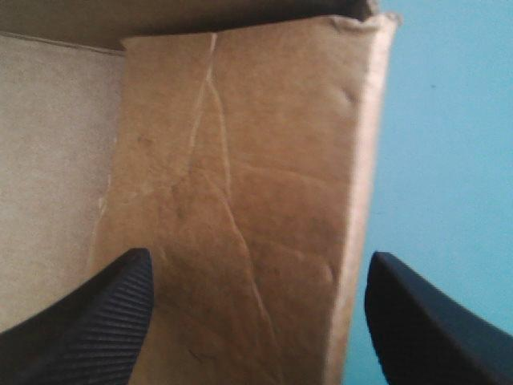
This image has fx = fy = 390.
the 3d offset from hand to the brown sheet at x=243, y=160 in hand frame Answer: left 0.5 cm, then up 3.5 cm, then forward 1.0 cm
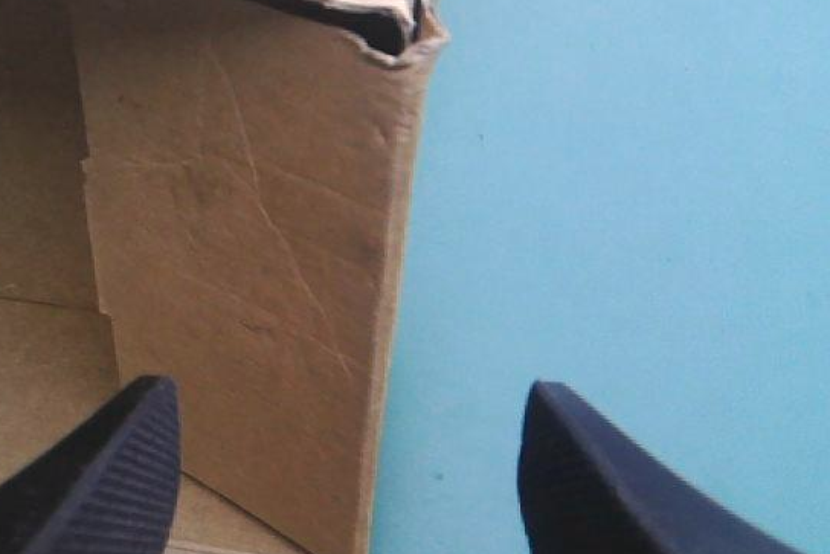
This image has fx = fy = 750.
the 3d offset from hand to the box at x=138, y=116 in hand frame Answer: left 5.6 cm, then up 3.1 cm, then forward 9.8 cm
